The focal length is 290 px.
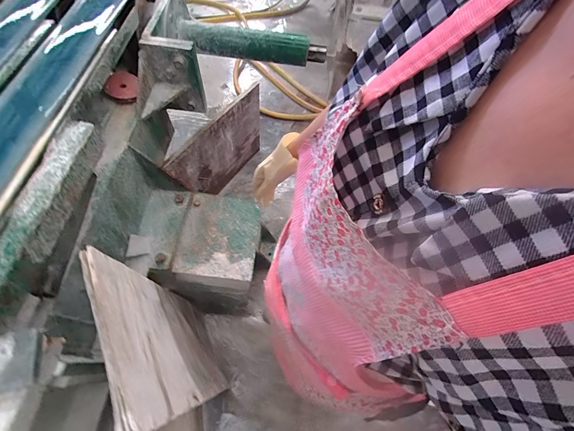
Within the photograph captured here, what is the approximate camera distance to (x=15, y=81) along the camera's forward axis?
580mm

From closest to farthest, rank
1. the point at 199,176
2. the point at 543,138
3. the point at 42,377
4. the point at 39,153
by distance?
the point at 543,138
the point at 42,377
the point at 39,153
the point at 199,176

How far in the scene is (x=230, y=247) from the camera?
33.82 inches

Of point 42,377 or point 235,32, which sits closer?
point 42,377

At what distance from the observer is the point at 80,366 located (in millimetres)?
499

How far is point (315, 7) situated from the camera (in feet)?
6.962

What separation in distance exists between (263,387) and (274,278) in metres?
0.772

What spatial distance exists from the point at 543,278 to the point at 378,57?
0.188 metres

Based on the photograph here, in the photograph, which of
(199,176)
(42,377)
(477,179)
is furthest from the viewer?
(199,176)

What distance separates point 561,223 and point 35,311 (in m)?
0.727

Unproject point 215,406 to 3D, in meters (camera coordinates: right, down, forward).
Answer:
(-0.242, 0.651, 0.981)

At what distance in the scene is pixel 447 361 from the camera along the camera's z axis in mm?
166

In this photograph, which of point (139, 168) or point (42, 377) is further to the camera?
point (139, 168)

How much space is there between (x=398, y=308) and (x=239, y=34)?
0.954 metres

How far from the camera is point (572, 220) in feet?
0.380

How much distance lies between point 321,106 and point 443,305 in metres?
1.652

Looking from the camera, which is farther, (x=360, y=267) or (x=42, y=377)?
(x=42, y=377)

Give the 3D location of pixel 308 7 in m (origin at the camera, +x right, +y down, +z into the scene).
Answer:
(0.155, -1.519, 2.098)

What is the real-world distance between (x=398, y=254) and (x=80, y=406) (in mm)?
784

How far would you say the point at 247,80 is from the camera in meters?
1.792

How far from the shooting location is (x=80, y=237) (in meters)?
0.598

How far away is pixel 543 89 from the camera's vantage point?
0.130m

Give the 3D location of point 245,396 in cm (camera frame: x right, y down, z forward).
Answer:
(-14.6, 63.2, 100.6)
